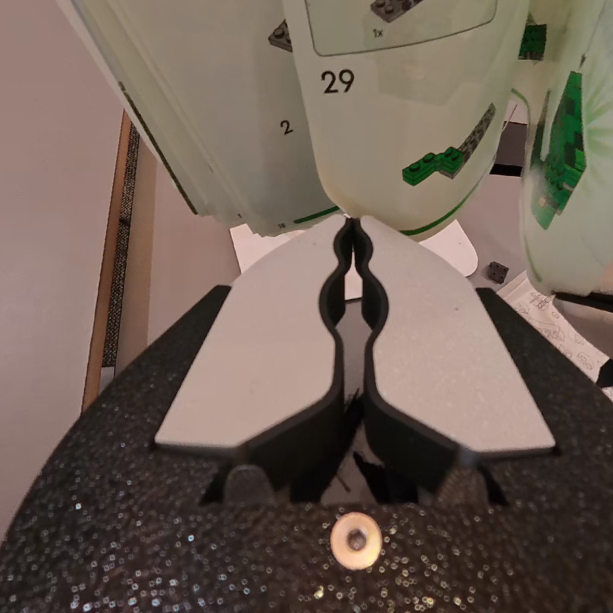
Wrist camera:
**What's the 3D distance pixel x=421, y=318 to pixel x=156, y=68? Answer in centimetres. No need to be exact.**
approx 11 centimetres

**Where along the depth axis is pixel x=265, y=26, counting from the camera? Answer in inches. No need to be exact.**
Roughly 5 inches.

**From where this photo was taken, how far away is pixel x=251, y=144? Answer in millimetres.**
About 146 millimetres.

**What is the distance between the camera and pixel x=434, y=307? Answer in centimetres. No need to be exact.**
Roughly 9 centimetres.

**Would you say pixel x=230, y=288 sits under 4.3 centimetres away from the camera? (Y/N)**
N

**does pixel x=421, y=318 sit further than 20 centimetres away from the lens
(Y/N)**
N

